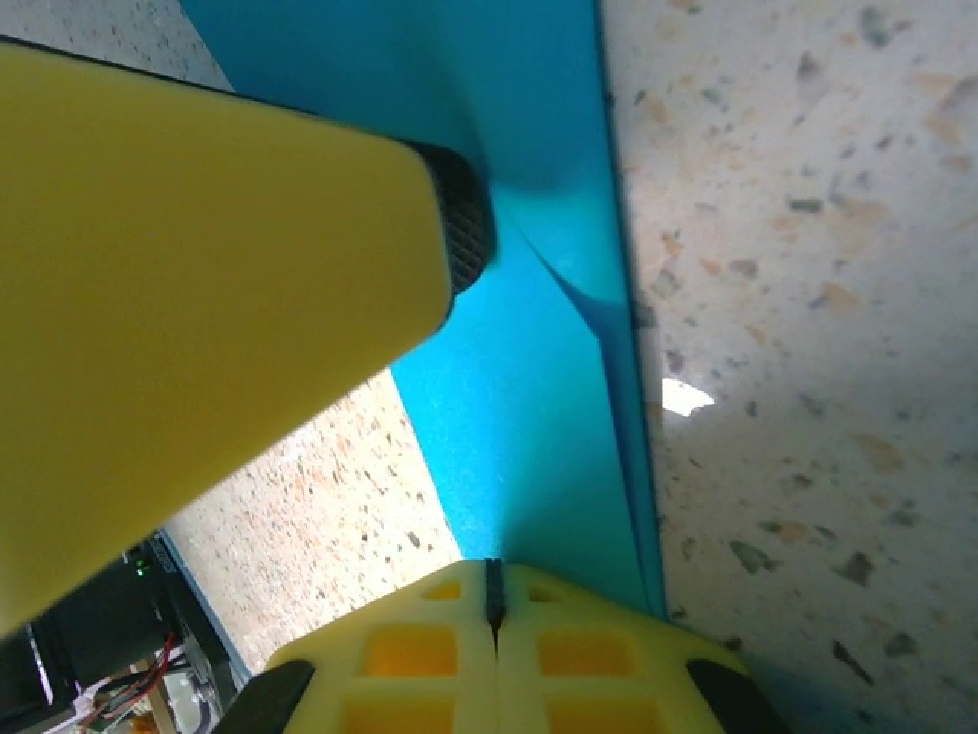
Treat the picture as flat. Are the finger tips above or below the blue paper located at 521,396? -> below
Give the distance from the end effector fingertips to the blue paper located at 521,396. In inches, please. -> approximately 1.4 inches
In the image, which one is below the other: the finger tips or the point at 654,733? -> the point at 654,733
